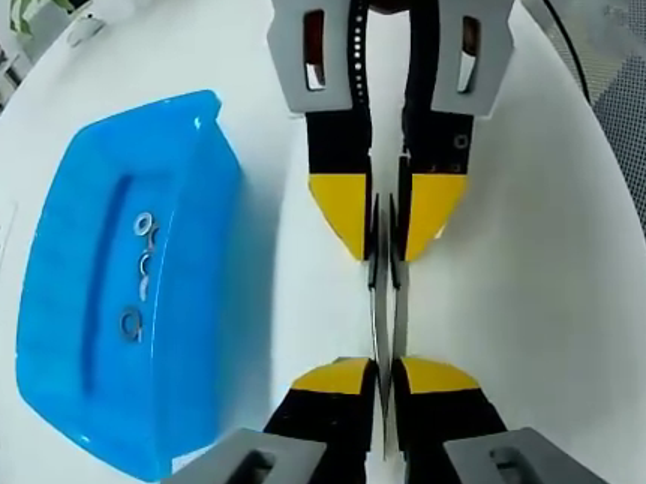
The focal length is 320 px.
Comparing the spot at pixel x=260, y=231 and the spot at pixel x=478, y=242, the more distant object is the spot at pixel x=260, y=231.
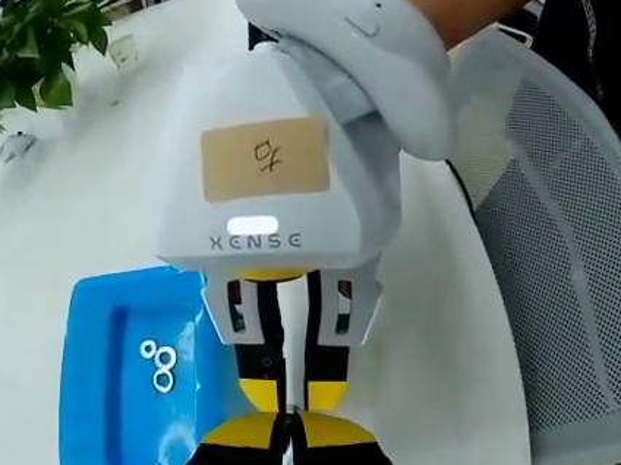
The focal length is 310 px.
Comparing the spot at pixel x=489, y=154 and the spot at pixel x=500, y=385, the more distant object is the spot at pixel x=489, y=154.
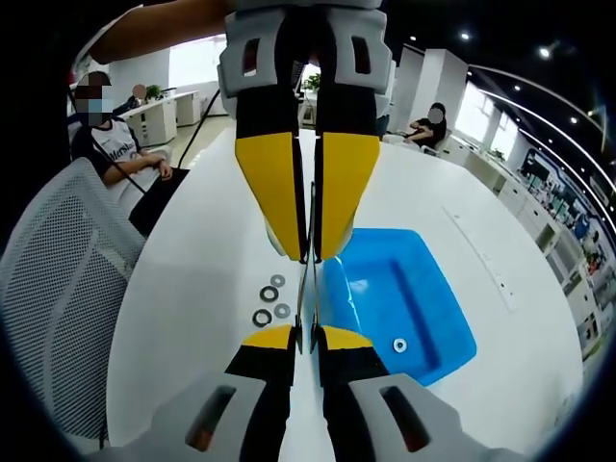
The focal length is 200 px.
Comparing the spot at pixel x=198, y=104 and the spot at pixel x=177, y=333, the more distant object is the spot at pixel x=198, y=104.
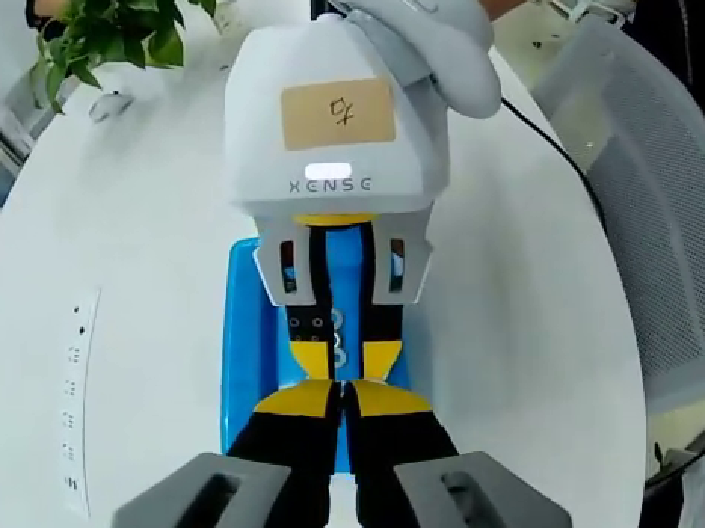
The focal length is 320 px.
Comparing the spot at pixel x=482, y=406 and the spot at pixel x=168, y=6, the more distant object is the spot at pixel x=168, y=6.
